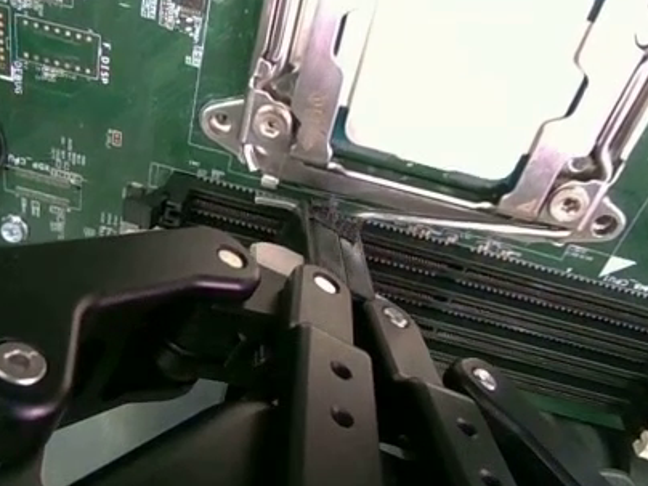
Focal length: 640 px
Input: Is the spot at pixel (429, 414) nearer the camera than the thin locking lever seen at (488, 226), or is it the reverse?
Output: spot at pixel (429, 414)
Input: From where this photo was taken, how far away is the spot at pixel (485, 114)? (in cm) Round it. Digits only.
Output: 14
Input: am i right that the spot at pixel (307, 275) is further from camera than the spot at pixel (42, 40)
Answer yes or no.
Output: No.
